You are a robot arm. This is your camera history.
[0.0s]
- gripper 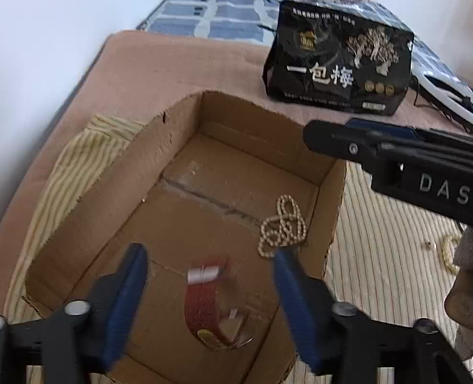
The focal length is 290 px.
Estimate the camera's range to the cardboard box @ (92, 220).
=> Somewhere near 0.210 m.
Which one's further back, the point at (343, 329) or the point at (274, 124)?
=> That would be the point at (274, 124).
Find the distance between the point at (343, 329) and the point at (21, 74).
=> Somewhere around 0.371 m.
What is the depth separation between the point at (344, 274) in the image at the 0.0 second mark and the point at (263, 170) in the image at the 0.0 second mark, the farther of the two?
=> 0.053 m.
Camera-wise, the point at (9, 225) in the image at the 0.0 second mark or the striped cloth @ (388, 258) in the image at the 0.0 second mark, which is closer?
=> The point at (9, 225) in the image at the 0.0 second mark is nearer.
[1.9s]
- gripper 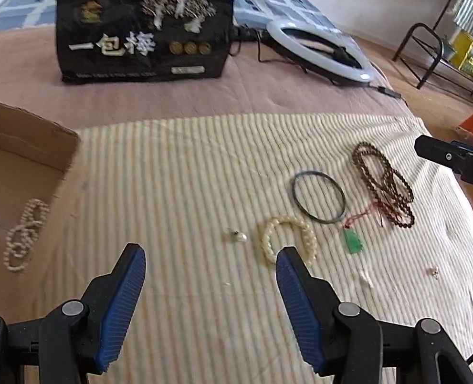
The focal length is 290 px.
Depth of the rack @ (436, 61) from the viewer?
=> About 1.413 m from the camera.
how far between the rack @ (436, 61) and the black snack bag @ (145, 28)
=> Estimated: 1.875 m.
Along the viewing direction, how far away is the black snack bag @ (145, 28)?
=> About 0.321 m.
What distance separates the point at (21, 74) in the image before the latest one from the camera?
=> 0.252 m from the camera.
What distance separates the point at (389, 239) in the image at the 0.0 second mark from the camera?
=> The camera is 0.292 m from the point at (389, 239) in the image at the 0.0 second mark.
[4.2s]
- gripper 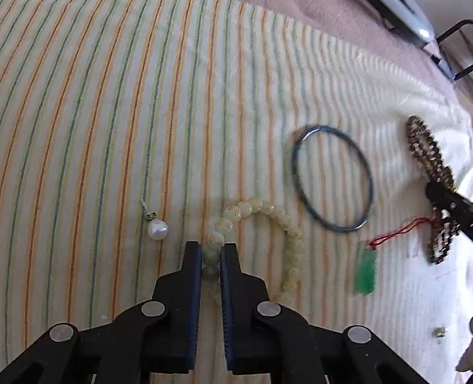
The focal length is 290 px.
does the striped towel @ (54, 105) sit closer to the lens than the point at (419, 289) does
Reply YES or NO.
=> YES
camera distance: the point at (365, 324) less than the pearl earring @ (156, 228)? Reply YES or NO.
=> NO
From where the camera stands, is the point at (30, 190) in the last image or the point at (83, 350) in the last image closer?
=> The point at (83, 350) in the last image is closer.
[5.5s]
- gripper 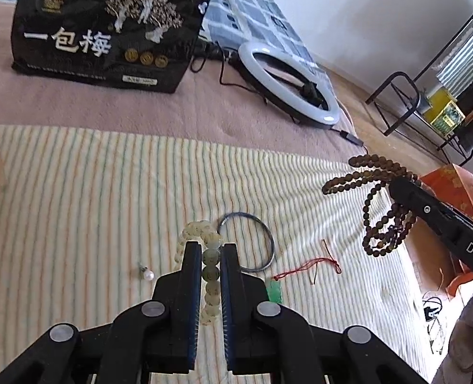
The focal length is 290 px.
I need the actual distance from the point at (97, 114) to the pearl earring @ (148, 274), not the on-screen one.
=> Roughly 0.194 m in a straight line.
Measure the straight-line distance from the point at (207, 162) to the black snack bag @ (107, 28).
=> Straight line: 0.206 m.
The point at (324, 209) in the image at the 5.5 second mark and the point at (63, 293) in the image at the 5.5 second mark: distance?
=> approx 0.346 m
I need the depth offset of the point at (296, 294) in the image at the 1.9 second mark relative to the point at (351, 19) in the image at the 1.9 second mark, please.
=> About -1.565 m.
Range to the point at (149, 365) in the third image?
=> It's 0.064 m away.
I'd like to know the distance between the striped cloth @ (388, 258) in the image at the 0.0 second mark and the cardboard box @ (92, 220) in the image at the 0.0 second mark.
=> My estimate is 0.286 m.
